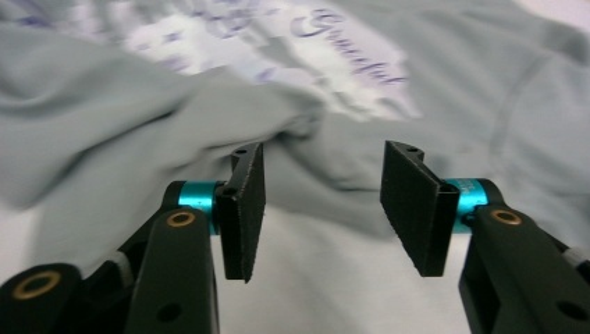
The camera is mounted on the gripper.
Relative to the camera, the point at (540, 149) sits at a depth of 167 millimeters.
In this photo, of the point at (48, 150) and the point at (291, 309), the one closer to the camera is the point at (291, 309).
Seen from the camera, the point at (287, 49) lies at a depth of 207 millimeters.
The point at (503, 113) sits 178 millimeters from the camera.
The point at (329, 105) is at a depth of 182 millimeters.
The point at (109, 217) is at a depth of 136 millimeters.
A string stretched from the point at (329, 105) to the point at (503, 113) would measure 103 millimeters.
